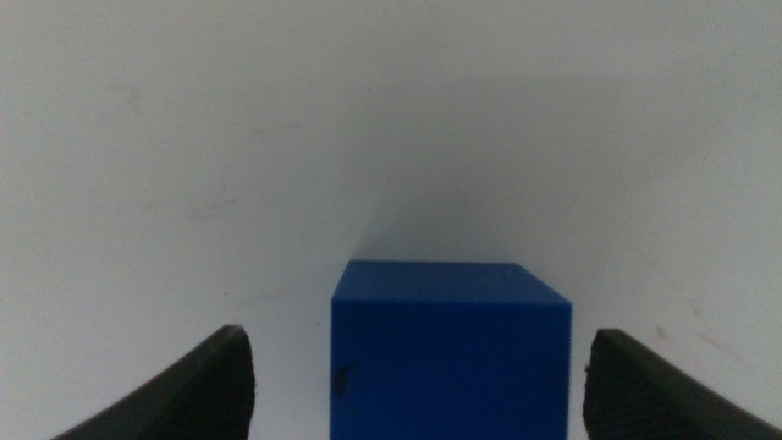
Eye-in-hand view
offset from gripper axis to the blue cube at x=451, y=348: Right by 0.6 cm; up by 0.6 cm
